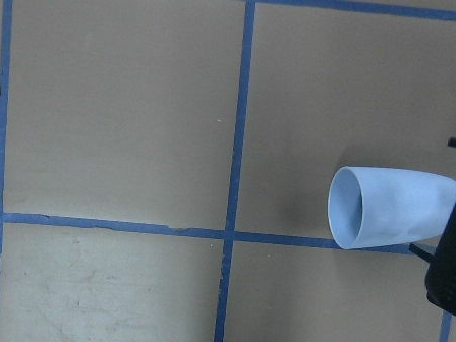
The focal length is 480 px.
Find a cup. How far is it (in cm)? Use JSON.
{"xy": [379, 206], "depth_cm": 41.5}
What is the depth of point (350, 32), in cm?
46.9
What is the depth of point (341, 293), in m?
0.503
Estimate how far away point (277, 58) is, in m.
0.472
